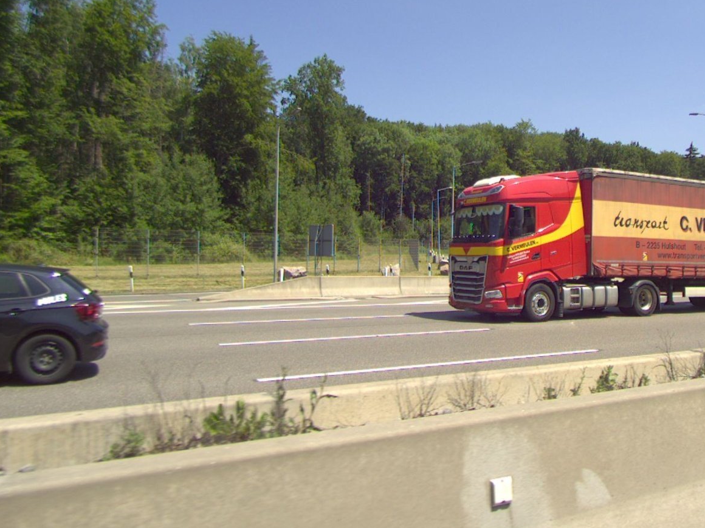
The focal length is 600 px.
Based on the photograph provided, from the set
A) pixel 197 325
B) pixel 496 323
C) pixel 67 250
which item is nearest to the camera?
pixel 197 325

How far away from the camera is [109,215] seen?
4372cm

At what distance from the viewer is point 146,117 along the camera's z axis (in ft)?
152

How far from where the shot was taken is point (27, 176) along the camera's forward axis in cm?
4751

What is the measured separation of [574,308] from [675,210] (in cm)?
501

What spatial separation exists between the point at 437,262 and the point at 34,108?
33778mm

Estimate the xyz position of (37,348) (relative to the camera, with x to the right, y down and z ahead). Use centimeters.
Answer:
(-377, 99, 786)

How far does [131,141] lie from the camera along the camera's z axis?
1818 inches

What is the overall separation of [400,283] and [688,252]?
38.0 feet

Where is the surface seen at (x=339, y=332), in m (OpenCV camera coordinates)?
(-0.22, 1.31, 12.04)

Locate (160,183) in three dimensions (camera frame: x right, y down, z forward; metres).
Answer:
(-13.37, -5.49, 44.47)

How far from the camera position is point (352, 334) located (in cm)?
1153

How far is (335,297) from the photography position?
21710mm

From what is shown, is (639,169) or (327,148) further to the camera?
(327,148)

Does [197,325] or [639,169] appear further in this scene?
[639,169]

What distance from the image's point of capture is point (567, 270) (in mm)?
15514

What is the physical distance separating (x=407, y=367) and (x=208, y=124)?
5326cm

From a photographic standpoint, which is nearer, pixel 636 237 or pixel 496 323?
pixel 496 323

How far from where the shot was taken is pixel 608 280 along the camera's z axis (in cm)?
1622

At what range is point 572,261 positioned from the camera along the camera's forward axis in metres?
15.5

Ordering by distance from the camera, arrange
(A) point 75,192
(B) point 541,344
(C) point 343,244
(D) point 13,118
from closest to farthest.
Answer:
1. (B) point 541,344
2. (A) point 75,192
3. (D) point 13,118
4. (C) point 343,244

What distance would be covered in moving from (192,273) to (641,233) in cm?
2374

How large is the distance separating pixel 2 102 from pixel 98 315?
48.3 meters
